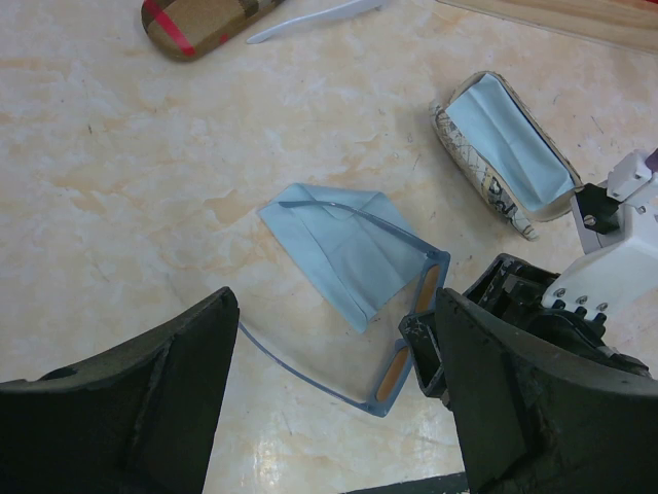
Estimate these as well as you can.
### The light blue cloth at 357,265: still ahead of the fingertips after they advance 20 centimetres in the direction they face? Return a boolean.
False

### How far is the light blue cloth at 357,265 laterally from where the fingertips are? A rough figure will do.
About 0.02 metres right.

